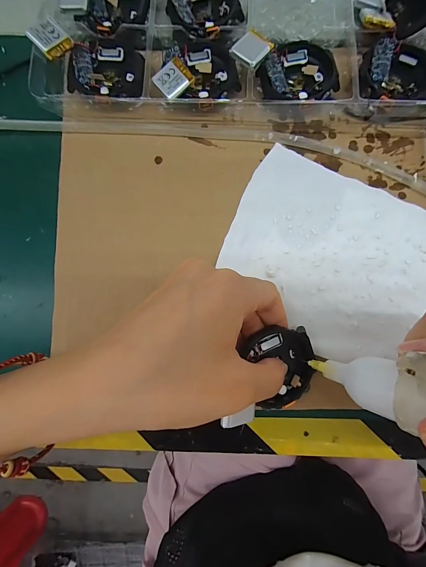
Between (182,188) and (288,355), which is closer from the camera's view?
(288,355)

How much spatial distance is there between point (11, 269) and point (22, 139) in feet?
0.33

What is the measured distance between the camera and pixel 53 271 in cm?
19.0

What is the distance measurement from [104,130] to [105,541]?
44.48 inches

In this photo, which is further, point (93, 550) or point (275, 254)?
point (93, 550)

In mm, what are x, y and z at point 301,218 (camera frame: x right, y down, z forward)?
(62, -46, 190)

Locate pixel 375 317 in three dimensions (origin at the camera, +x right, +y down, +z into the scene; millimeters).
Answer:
(107, 23, 179)

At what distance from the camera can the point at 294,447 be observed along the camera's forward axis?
0.18 meters

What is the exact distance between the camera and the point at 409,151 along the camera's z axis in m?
0.20

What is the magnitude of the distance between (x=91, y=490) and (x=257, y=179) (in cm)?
107.8

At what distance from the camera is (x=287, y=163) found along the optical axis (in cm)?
19.5

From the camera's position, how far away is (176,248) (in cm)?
19.0

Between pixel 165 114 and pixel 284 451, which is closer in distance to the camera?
pixel 284 451

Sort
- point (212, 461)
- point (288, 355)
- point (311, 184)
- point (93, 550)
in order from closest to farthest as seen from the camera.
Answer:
point (288, 355), point (311, 184), point (212, 461), point (93, 550)

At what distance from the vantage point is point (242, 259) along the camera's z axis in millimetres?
185

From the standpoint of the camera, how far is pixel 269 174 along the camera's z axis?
0.638 feet

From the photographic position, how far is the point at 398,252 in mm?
184

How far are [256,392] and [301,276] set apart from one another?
0.09m

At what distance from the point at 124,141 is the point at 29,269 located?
0.380 ft

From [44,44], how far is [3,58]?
6.4cm

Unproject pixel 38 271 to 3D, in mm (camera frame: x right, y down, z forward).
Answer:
(-124, -8, 193)

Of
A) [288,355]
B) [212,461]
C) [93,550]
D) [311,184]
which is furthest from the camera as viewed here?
[93,550]

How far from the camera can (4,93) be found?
20.8 centimetres
